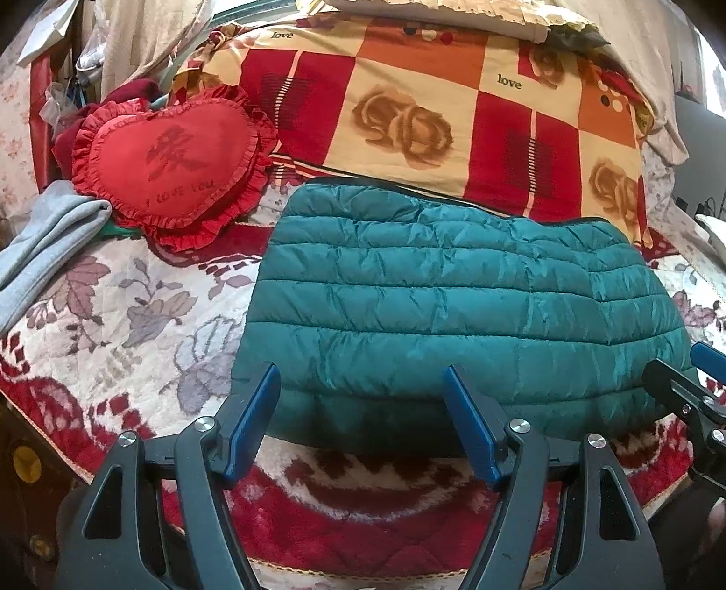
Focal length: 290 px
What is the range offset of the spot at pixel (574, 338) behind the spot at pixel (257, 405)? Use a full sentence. Behind the spot at pixel (257, 405), at a greater camera distance, sits the spot at pixel (574, 338), by 7.5 cm.
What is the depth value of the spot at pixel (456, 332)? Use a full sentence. Looking through the camera, the spot at pixel (456, 332) is about 17.7 cm away.
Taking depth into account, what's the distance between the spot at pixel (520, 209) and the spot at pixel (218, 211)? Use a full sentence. The Euclidean distance from the spot at pixel (520, 209) to the spot at pixel (218, 211) measures 58.3 cm.
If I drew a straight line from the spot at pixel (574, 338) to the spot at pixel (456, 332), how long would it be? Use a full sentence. The distance from the spot at pixel (574, 338) to the spot at pixel (456, 332) is 9.4 cm.
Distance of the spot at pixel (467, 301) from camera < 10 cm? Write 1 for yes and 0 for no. 0
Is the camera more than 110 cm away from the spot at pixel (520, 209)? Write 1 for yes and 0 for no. 0
